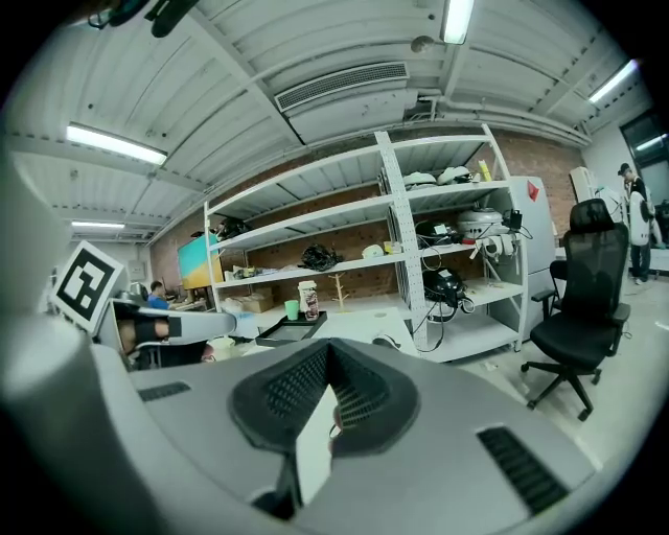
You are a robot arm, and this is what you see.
Operator: please estimate depth for pixel (x=388, y=325)
Options: 35.4 inches | 15.7 inches | 23.6 inches | 10.5 inches
Robot: 23.6 inches
Operator: For this photo, is pixel (x=237, y=203) or pixel (x=257, y=253) closer to the camera?
Options: pixel (x=257, y=253) | pixel (x=237, y=203)
Robot: pixel (x=237, y=203)
Operator: Depth order question: does pixel (x=304, y=167) come after pixel (x=341, y=324) going away from the camera?
Options: Yes | No
Robot: Yes
